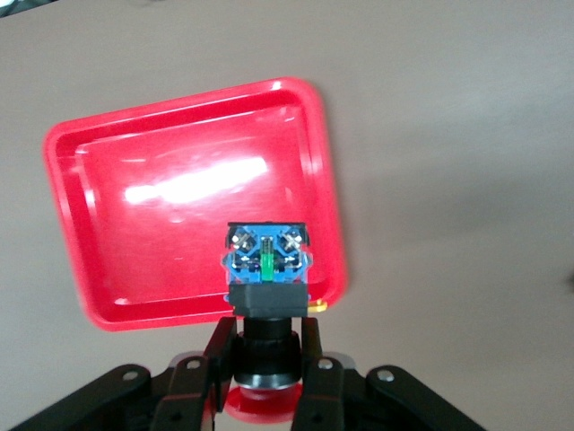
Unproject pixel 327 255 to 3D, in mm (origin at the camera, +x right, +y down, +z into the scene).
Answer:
(44, 42, 406)

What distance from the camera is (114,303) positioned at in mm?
461

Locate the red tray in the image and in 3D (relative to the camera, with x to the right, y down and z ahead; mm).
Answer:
[161, 233], at (-163, 18, 442)

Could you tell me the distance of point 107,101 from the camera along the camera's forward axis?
0.420 m

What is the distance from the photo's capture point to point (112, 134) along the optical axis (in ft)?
1.383

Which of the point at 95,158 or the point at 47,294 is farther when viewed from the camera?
the point at 47,294

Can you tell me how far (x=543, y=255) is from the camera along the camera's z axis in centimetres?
40.1

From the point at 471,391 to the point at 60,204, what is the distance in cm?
56.5

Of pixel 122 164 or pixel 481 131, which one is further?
pixel 122 164

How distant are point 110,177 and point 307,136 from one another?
25.2 centimetres

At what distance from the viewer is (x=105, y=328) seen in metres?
0.445

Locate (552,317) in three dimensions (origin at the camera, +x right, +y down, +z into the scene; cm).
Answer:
(31.5, 11.7, 41.2)

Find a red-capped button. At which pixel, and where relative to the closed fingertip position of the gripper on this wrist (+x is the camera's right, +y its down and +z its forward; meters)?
(267, 270), offset (0.002, -0.043, -0.032)

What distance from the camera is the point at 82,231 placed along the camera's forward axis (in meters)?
0.438

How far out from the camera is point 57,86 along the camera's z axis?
0.424 meters

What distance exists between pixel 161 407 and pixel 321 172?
1.044 feet

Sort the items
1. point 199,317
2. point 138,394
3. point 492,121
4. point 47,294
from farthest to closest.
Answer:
1. point 47,294
2. point 199,317
3. point 492,121
4. point 138,394

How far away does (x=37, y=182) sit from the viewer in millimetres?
447

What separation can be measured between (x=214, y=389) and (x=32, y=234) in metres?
0.467
